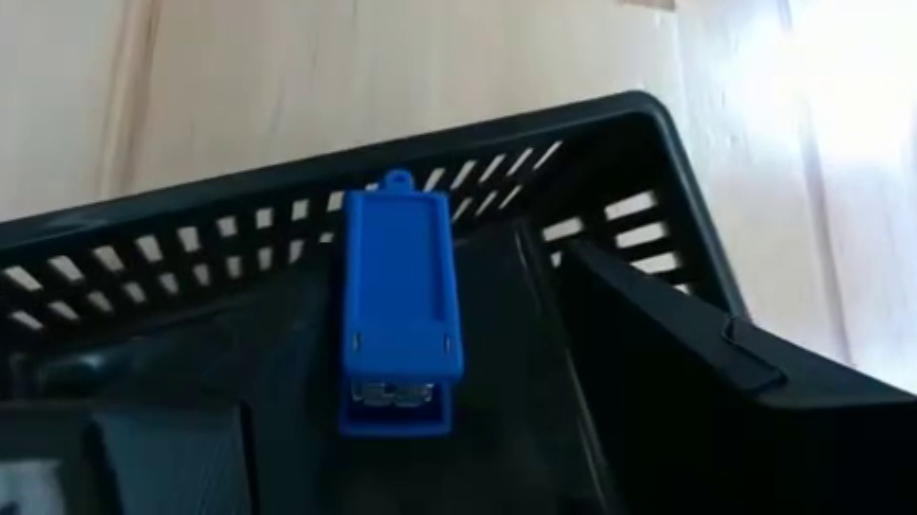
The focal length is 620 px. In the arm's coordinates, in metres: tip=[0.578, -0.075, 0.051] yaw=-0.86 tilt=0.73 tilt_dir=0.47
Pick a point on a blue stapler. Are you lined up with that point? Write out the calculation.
Blue stapler: pixel (398, 305)
Going straight down, the gripper lands at: (404, 315)
Offset right in the image: about -0.015 m
Offset up in the image: about -0.007 m
Image right, in the arm's axes = (cos(yaw), sin(yaw)) = (cos(-0.86), sin(-0.86)) = (0.652, -0.758)
Image up, in the arm's axes = (-sin(yaw), cos(yaw)) = (0.758, 0.652)
Move = offset right * image right + offset up * image up = -0.015 * (0.652, -0.758) + (-0.007) * (0.758, 0.652) = (-0.015, 0.007) m
Target = tip + move = (0.578, -0.075) + (-0.015, 0.007) = (0.563, -0.068) m
Distance to move = sqrt((-0.015)^2 + 0.007^2) = 0.017 m
Lined up (within 0.02 m)? 0.017 < 0.02, so yes
